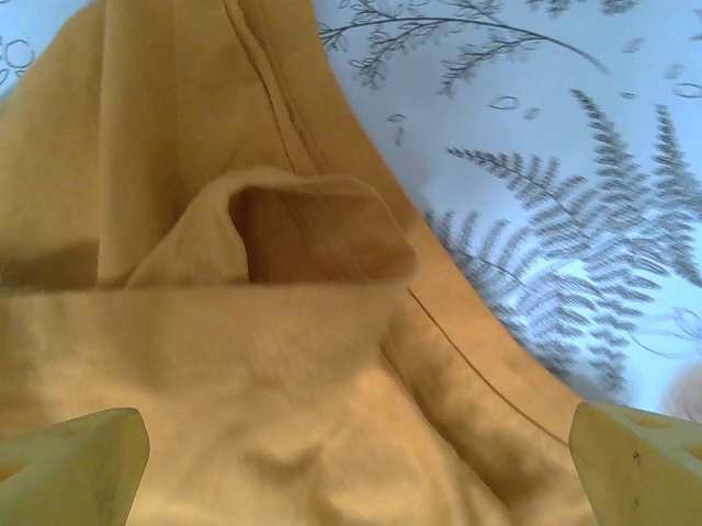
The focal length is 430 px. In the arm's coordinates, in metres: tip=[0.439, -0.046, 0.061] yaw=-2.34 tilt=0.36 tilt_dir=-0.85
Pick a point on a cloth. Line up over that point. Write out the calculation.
Cloth: at (318, 373)
Going straight down, the gripper lands at: (355, 380)
Error right in the image: about -0.010 m
Error up in the image: about 0.003 m
Image right, in the arm's axes = (cos(yaw), sin(yaw)) = (cos(-2.34), sin(-2.34)) = (-0.696, -0.718)
Image up, in the arm's axes = (-sin(yaw), cos(yaw)) = (0.718, -0.696)
Move = error right * image right + error up * image up = -0.010 * (-0.696, -0.718) + 0.003 * (0.718, -0.696) = (0.009, 0.005) m
Goal = tip + move = (0.439, -0.046) + (0.009, 0.005) = (0.448, -0.041) m
Length of the move = sqrt(0.009^2 + 0.005^2) = 0.010 m
Lined up before the move (within 0.02 m)? 0.010 < 0.02, so yes
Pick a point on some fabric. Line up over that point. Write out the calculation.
Fabric: at (562, 202)
Going straight down, the gripper lands at: (355, 380)
Error right in the image: about 0.068 m
Error up in the image: about 0.051 m
Image right, in the arm's axes = (cos(yaw), sin(yaw)) = (cos(-2.34), sin(-2.34)) = (-0.696, -0.718)
Image up, in the arm's axes = (-sin(yaw), cos(yaw)) = (0.718, -0.696)
Move = error right * image right + error up * image up = 0.068 * (-0.696, -0.718) + 0.051 * (0.718, -0.696) = (-0.011, -0.084) m
Goal = tip + move = (0.439, -0.046) + (-0.011, -0.084) = (0.428, -0.130) m
Length of the move = sqrt((-0.011)^2 + (-0.084)^2) = 0.085 m
Lined up before the move (within 0.02 m)? 0.085 >= 0.02, so no
